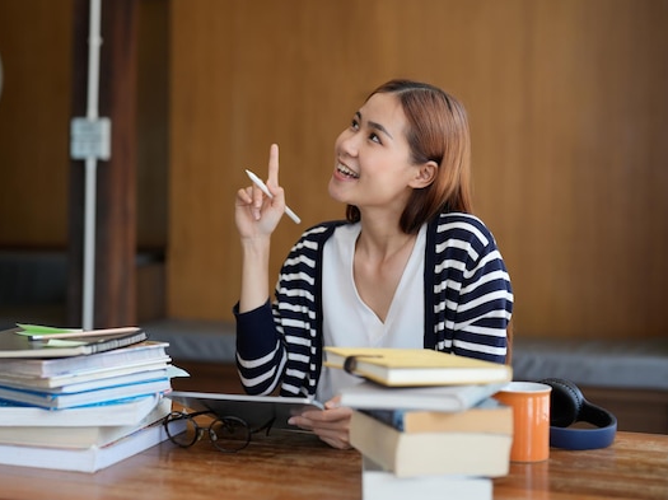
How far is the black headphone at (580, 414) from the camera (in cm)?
173.9
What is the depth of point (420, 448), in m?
1.28
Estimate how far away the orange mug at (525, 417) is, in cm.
155.5
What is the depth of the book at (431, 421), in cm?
128.4
